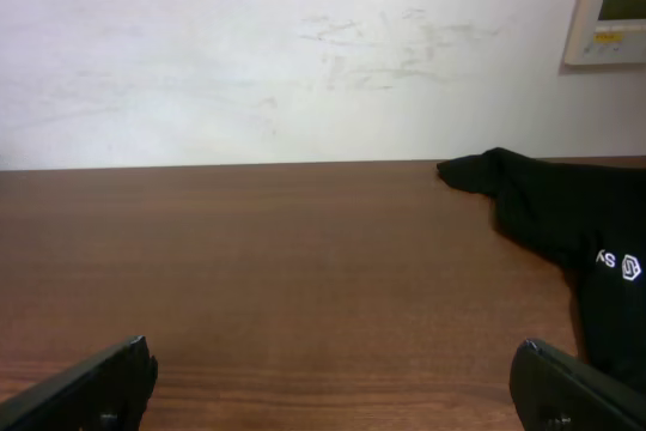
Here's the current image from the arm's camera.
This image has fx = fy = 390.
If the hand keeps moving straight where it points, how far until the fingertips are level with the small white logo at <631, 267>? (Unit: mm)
about 220 millimetres
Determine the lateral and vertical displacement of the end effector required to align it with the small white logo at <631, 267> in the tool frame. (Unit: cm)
right: 26.4 centimetres; down: 11.3 centimetres
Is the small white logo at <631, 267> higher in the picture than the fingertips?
yes
